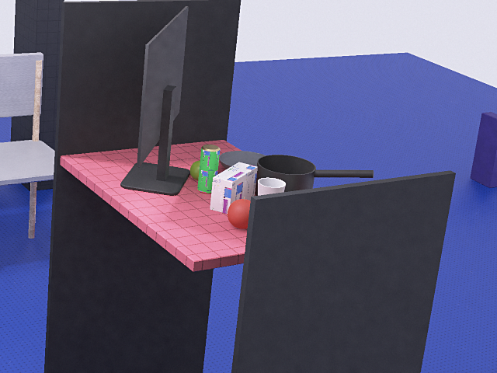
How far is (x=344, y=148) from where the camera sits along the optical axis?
22.620 feet

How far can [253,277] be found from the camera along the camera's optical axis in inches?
103.97

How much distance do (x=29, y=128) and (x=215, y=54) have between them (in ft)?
7.24

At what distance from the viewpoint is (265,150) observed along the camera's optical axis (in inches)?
264.21

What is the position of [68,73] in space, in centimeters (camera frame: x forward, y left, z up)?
(338.6, 52.7, 33.1)

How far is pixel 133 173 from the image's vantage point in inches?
132.20

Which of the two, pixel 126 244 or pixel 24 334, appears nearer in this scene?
pixel 126 244

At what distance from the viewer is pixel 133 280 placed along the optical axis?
377.6cm

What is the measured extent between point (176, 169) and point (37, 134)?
1.75m

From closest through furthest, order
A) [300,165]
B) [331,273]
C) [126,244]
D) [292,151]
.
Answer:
[331,273] < [300,165] < [126,244] < [292,151]

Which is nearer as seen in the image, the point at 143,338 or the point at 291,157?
the point at 291,157

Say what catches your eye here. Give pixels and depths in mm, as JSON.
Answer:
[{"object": "pot", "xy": [300, 171], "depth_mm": 3390}, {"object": "monitor", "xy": [160, 111], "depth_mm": 3243}]

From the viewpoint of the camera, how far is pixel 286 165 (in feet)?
11.16

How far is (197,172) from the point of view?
11.006 ft

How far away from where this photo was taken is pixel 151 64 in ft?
9.88

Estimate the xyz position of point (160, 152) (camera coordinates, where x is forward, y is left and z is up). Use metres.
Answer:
(3.298, 0.252, 0.096)

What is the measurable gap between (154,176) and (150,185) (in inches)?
2.89

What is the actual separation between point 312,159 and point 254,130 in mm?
551
